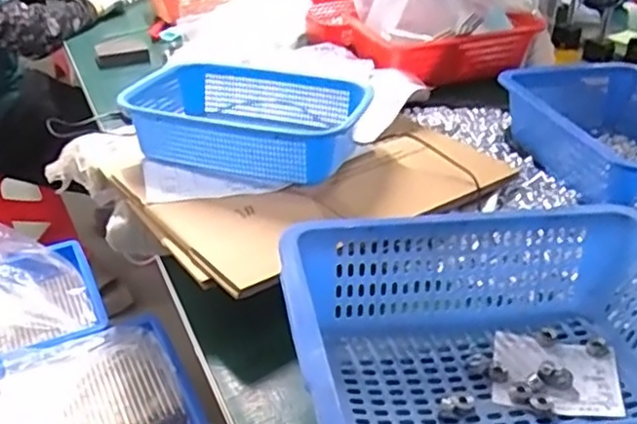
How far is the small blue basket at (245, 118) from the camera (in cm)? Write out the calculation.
Edge pixels: (118, 107), (354, 137)
Actual size ~ 30.1 cm
Size in the image = sqrt((354 - 118)**2 + (137 - 107)**2) = 238 px
Focal length ~ 660 px
Distance from the camera = focal length * actual size / size in the image = 660 * 30.1 / 238 = 83.5 cm
